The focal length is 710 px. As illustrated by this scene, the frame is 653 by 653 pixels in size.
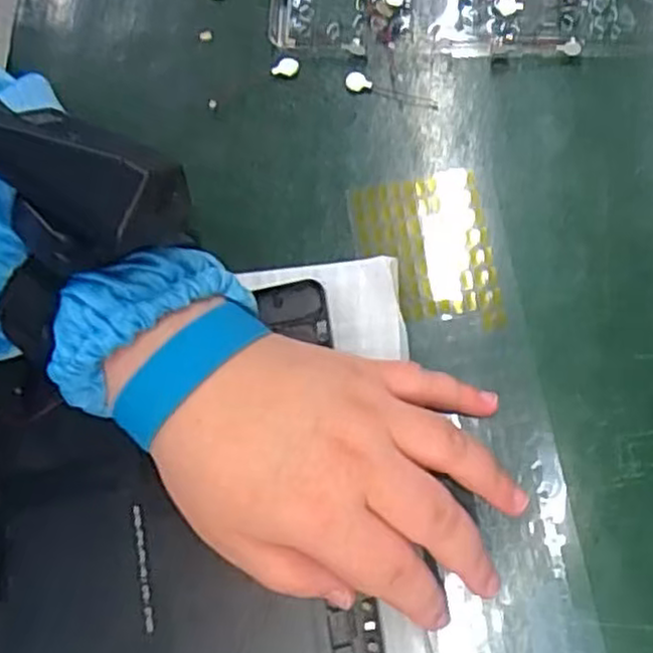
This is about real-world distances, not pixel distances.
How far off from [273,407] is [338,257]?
92mm

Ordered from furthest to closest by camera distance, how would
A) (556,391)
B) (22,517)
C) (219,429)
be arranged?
1. (22,517)
2. (556,391)
3. (219,429)

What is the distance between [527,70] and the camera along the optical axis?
0.337 metres

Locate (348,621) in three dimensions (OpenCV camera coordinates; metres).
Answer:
(0.012, 0.114, 0.295)

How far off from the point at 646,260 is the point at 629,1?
0.442 ft

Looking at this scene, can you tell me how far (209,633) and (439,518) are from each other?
0.352 ft

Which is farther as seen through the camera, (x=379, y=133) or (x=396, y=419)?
(x=379, y=133)

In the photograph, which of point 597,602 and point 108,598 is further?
point 108,598

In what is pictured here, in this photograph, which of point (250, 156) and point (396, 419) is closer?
point (396, 419)

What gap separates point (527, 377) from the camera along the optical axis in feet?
1.005

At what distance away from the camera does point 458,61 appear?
13.41 inches

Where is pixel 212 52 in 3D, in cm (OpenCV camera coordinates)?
(-5.5, -14.2, 36.8)

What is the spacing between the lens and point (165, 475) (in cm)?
27.7

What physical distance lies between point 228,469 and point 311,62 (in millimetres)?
205

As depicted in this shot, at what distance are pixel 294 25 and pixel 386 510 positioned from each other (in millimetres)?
239

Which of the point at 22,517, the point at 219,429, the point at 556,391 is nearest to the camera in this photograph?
the point at 219,429

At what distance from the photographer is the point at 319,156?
0.344m

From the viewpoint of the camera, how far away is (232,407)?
0.858 ft

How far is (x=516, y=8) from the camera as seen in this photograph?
0.329 m

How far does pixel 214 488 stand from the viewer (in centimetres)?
26.8

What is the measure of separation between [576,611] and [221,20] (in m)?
0.325

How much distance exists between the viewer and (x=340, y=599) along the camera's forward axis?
286mm

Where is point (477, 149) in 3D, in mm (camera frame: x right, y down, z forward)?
(75, -87, 332)
